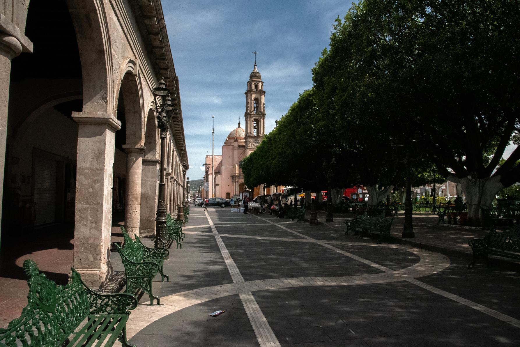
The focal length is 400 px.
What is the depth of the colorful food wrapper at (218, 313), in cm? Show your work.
Endpoints: (209, 316), (225, 310)
Real size ≈ 22.3 cm
Size in pixels = √((225 - 209)² + (316 - 310)²) = 17 px
Depth = focal length · real size / size in pixels = 400 · 22.3 / 17 = 524.7 cm
